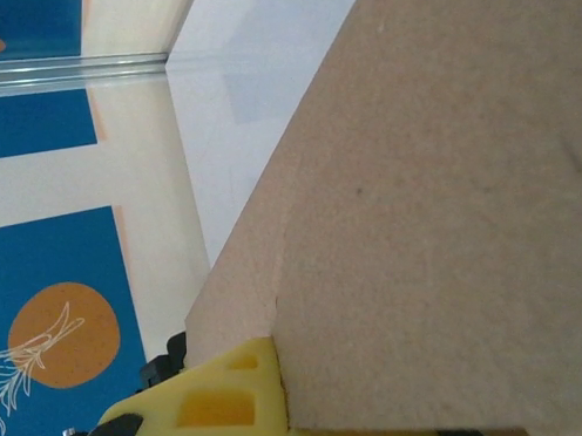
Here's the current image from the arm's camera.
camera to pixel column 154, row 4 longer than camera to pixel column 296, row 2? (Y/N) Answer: Y.
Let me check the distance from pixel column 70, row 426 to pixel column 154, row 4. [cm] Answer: 64.4
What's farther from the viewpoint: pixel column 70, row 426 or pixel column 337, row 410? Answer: pixel column 70, row 426
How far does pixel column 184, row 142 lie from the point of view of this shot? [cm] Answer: 75.0
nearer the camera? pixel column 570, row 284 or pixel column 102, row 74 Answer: pixel column 570, row 284
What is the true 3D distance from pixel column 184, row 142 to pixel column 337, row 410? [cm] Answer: 72.3
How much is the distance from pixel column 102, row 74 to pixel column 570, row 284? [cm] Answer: 84.2
